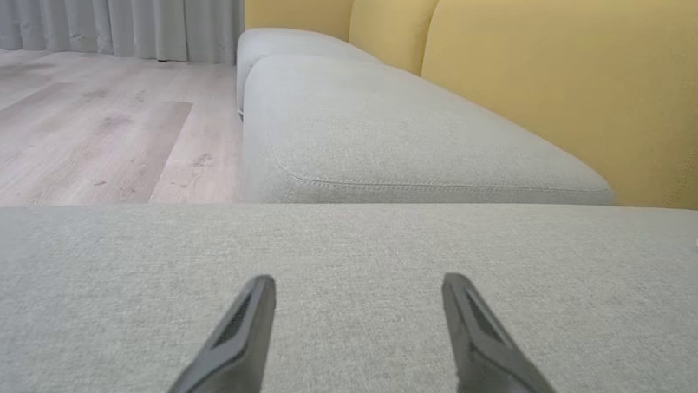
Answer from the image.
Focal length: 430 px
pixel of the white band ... white band not found
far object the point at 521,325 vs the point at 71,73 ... the point at 71,73
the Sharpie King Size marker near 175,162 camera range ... not found
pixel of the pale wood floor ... 19,122
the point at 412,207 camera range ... 15.2 inches
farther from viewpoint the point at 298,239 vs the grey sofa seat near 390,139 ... the grey sofa seat near 390,139
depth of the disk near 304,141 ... no disk visible
